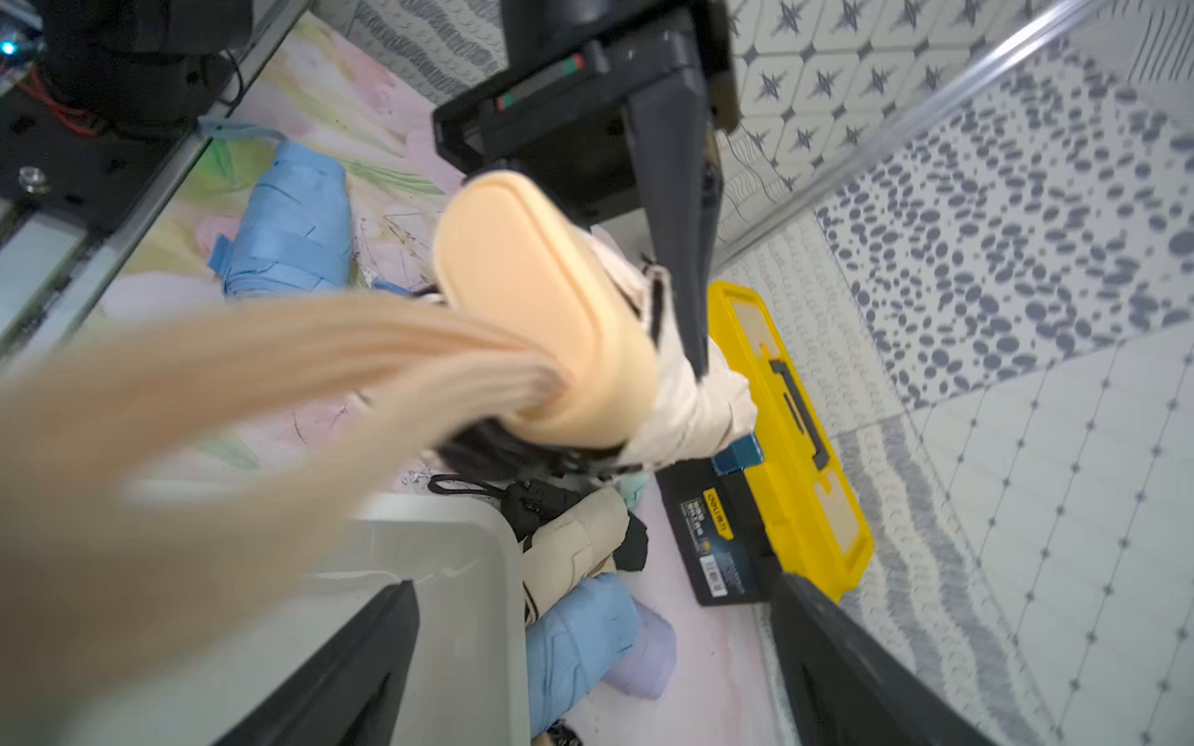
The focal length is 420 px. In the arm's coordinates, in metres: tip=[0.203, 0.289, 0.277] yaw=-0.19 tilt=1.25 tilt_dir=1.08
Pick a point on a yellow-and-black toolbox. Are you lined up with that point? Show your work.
Yellow-and-black toolbox: at (788, 421)
Going straight down, the gripper lands at: (299, 670)
Error right in the picture ~ 0.367 m
Error up in the picture ~ 0.231 m
Picture right, in the arm's axes = (cos(yaw), sin(yaw)) = (cos(-0.19), sin(-0.19)) = (0.982, -0.189)
Picture up, in the arm's axes = (-sin(yaw), cos(yaw)) = (0.189, 0.982)
Move = error right * picture right + error up * picture up = 0.367 * (0.982, -0.189) + 0.231 * (0.189, 0.982) = (0.404, 0.157) m
Goal = tip + move = (0.203, 0.289) + (0.404, 0.157) = (0.607, 0.446) m
Distance to move = sqrt(0.404**2 + 0.157**2) = 0.433 m
Lined up (within 0.02 m)? 0.433 >= 0.02, so no
